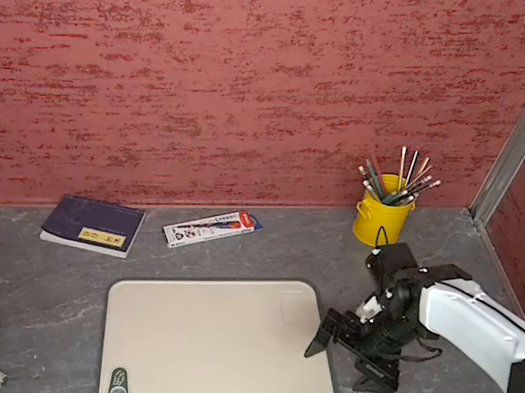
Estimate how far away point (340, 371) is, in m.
0.990
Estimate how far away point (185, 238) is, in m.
1.168
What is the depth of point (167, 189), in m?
1.242
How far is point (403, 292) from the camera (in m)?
0.704
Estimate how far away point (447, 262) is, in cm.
115.7
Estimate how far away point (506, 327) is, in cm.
57.3
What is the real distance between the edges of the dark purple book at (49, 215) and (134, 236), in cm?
18.9
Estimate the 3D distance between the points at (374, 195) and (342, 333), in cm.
36.3
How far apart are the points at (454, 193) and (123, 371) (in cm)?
80.6
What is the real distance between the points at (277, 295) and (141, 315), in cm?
25.7
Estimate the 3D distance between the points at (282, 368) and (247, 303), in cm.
14.5
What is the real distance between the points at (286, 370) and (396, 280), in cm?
33.6
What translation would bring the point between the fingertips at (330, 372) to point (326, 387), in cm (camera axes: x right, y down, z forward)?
0.7, 3.4, 5.2
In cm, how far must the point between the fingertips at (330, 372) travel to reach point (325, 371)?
7.1
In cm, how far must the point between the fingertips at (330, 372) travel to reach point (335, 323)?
9.4
